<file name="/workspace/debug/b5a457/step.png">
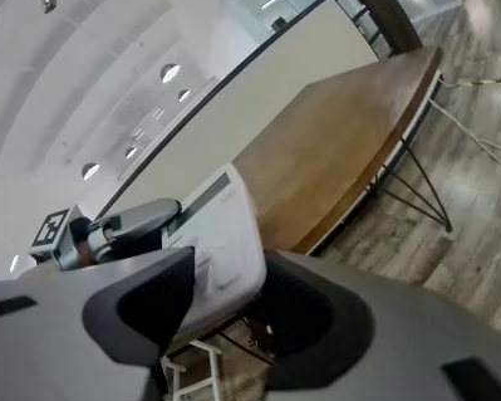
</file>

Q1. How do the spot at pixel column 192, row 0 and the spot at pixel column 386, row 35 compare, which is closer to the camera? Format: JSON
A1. {"result": "spot at pixel column 386, row 35"}

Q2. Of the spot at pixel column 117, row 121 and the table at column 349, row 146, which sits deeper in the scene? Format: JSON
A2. {"result": "spot at pixel column 117, row 121"}

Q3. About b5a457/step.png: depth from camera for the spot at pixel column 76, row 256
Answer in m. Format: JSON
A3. {"result_m": 0.14}

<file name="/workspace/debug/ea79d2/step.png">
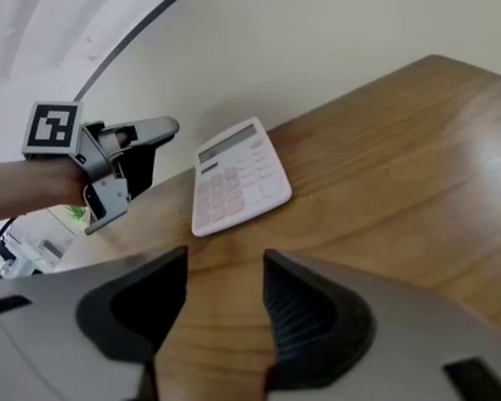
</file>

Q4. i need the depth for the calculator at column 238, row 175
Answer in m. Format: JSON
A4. {"result_m": 0.23}

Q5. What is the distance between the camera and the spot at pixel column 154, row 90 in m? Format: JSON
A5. {"result_m": 0.26}

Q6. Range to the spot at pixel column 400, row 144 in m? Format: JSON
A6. {"result_m": 0.16}

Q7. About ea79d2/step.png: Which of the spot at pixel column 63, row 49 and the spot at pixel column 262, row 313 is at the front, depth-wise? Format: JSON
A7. {"result": "spot at pixel column 262, row 313"}

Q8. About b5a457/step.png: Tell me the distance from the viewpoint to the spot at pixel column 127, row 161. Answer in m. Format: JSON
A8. {"result_m": 5.13}

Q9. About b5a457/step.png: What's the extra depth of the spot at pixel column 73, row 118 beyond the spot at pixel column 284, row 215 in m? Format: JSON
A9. {"result_m": 2.63}

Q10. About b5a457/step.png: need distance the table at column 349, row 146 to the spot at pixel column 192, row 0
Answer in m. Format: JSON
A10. {"result_m": 3.99}

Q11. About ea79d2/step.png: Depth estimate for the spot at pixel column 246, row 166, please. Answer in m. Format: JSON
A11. {"result_m": 0.23}

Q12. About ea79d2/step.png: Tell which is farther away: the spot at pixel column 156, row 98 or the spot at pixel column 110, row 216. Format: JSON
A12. {"result": "spot at pixel column 156, row 98"}

